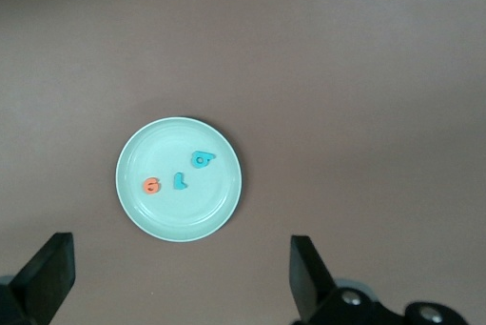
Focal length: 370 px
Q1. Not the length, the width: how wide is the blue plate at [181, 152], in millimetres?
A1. Maybe 199 millimetres.

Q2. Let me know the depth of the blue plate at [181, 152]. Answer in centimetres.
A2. Roughly 59.5 centimetres from the viewpoint.

